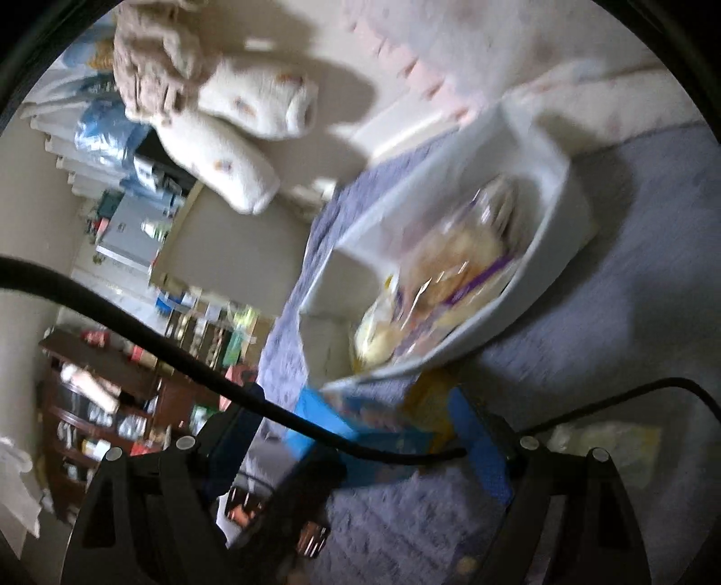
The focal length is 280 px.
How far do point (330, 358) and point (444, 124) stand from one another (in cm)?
43.3

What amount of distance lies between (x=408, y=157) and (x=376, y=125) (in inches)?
4.04

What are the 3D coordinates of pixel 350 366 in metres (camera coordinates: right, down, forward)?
(-0.014, 0.081, 0.402)

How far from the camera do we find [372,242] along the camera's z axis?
0.35 m

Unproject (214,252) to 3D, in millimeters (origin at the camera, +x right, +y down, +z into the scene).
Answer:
(-400, -160, 688)

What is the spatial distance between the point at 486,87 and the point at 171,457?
369 mm

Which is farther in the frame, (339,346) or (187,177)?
(187,177)

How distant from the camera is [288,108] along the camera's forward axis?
38.0 cm

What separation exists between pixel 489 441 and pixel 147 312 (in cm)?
288.3

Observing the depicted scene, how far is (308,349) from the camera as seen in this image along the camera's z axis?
38.0 centimetres

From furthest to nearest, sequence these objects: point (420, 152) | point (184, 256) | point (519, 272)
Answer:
1. point (184, 256)
2. point (420, 152)
3. point (519, 272)

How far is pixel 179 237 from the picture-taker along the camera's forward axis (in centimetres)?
62.4

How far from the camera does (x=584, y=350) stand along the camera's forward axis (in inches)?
6.24

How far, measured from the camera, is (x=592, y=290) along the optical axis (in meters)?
0.16

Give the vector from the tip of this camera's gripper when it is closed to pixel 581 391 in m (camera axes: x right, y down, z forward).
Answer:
(0.162, 0.023, 0.022)

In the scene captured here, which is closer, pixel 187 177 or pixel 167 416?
pixel 187 177

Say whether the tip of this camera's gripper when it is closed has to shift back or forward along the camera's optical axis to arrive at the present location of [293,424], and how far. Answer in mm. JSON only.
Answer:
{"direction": "back", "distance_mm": 48}

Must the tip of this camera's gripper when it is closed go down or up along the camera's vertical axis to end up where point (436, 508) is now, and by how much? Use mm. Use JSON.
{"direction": "down", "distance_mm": 156}

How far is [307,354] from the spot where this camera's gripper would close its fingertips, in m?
0.26

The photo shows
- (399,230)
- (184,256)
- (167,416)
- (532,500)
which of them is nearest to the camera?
(532,500)

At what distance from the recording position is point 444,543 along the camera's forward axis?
0.19m

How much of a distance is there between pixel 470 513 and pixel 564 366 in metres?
0.15

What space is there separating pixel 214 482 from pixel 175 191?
113.9cm

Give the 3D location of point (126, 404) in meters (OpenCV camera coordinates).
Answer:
(-2.031, 0.821, 1.705)

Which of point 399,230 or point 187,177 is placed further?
point 187,177

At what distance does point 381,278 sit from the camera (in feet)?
1.33

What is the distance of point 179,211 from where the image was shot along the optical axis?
0.62 meters
